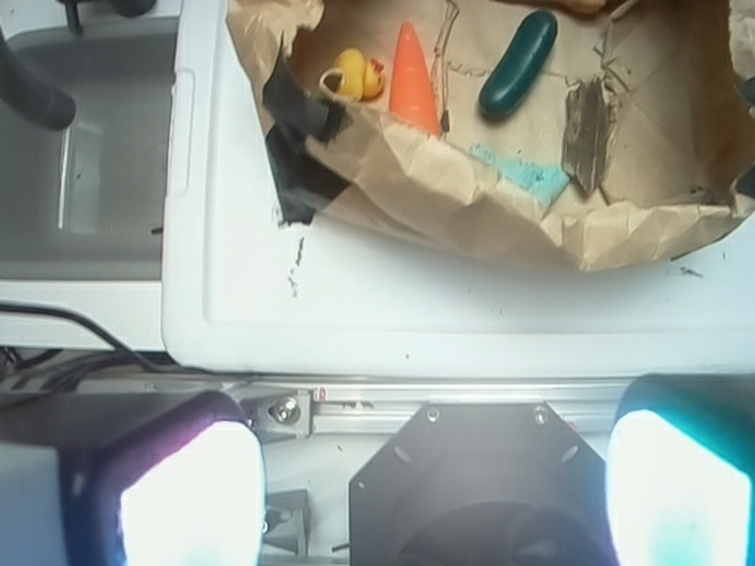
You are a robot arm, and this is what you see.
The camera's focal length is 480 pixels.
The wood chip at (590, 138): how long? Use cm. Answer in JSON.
{"value_cm": 7.1}

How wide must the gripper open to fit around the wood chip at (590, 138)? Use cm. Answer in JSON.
{"value_cm": 2.8}

